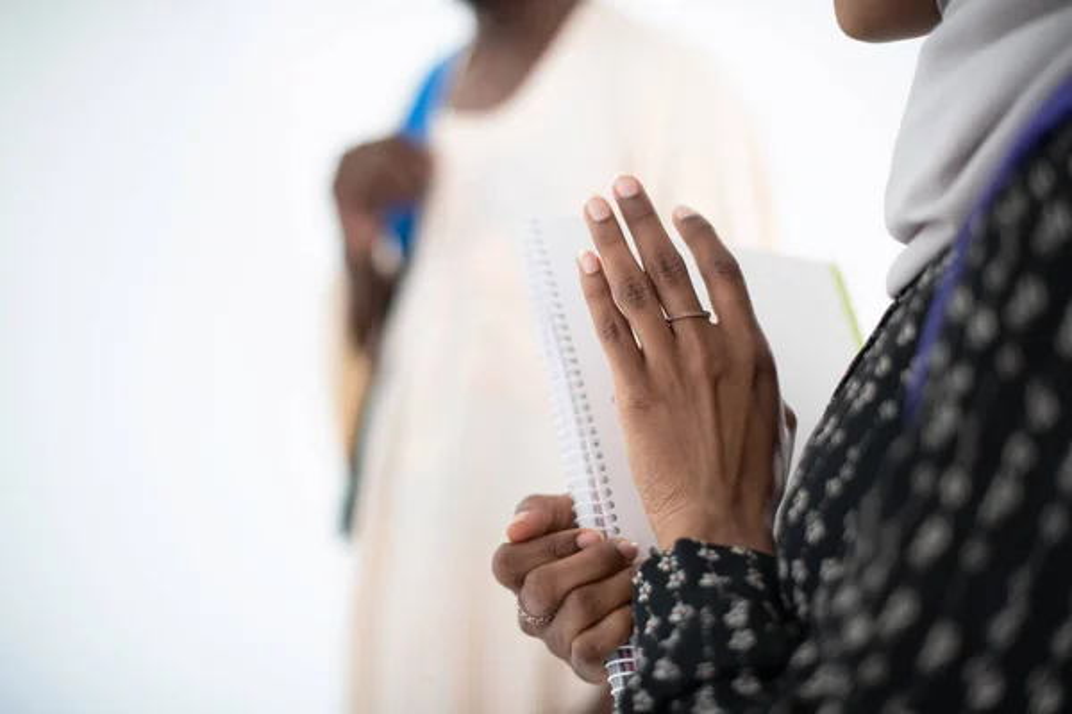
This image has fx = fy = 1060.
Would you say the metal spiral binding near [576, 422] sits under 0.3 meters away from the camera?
No
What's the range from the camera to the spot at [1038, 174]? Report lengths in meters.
0.29 meters
